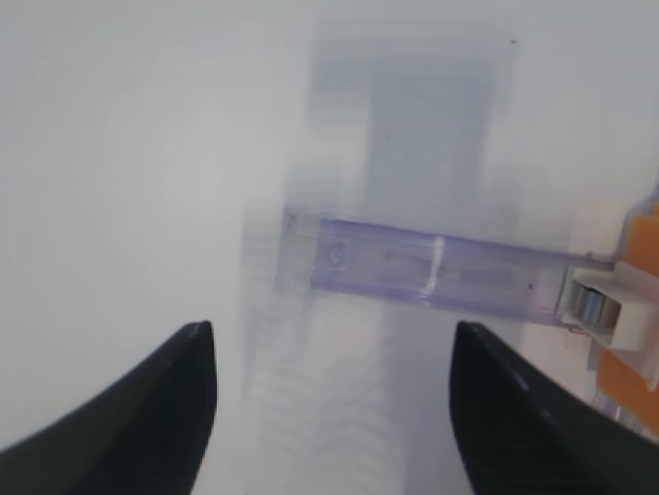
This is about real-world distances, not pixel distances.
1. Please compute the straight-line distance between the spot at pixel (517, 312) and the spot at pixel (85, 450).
21.8 cm.
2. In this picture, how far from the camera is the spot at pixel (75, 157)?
23.3 cm.
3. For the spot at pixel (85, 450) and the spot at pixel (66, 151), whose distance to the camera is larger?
The spot at pixel (66, 151).
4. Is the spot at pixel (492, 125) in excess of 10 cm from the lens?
Yes.
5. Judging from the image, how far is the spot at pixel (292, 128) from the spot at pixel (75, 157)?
9.8 cm.
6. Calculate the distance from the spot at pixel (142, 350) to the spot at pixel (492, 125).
19.6 cm.
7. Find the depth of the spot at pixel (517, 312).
25.1 cm.
